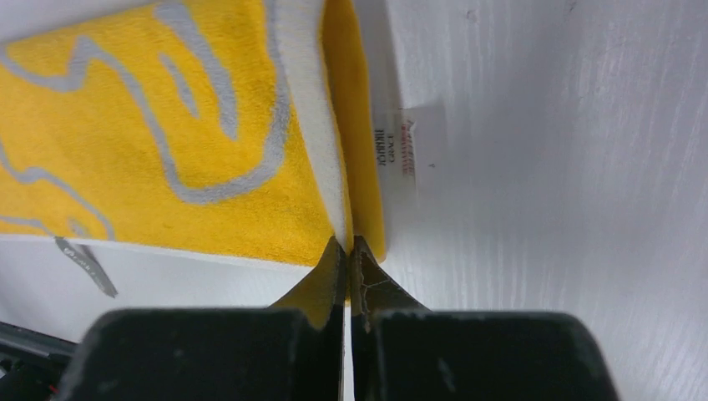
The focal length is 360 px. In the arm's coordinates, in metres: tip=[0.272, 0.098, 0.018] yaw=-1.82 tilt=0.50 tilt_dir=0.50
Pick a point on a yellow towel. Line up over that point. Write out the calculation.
Yellow towel: pixel (175, 149)
Spot straight below the gripper: (357, 228)
Offset right in the picture ≈ -0.089 m
Offset up in the picture ≈ 0.026 m
Picture right, in the arm's axes = (cos(yaw), sin(yaw)) = (cos(-1.82), sin(-1.82)) = (-0.247, -0.969)
Picture up, in the arm's axes = (-sin(yaw), cos(yaw)) = (0.969, -0.247)
Move = offset right · picture right + offset up · picture up = -0.089 · (-0.247, -0.969) + 0.026 · (0.969, -0.247) = (0.047, 0.080) m
Goal = tip + move = (0.272, 0.098) + (0.047, 0.080) = (0.319, 0.178) m
Length of the move = √(0.047² + 0.080²) = 0.093 m
Lined up to begin with (within 0.02 m)? 0.093 ≥ 0.02, so no
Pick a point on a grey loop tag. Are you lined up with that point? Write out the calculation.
Grey loop tag: pixel (82, 258)
Spot straight below the gripper: (357, 228)
Offset right in the picture ≈ -0.222 m
Offset up in the picture ≈ -0.084 m
Picture right, in the arm's axes = (cos(yaw), sin(yaw)) = (cos(-1.82), sin(-1.82)) = (-0.247, -0.969)
Picture up, in the arm's axes = (-sin(yaw), cos(yaw)) = (0.969, -0.247)
Move = offset right · picture right + offset up · picture up = -0.222 · (-0.247, -0.969) + (-0.084) · (0.969, -0.247) = (-0.027, 0.236) m
Goal = tip + move = (0.272, 0.098) + (-0.027, 0.236) = (0.245, 0.334) m
Length of the move = √((-0.027)² + 0.236²) = 0.238 m
Lined up (within 0.02 m)? 0.238 ≥ 0.02, so no
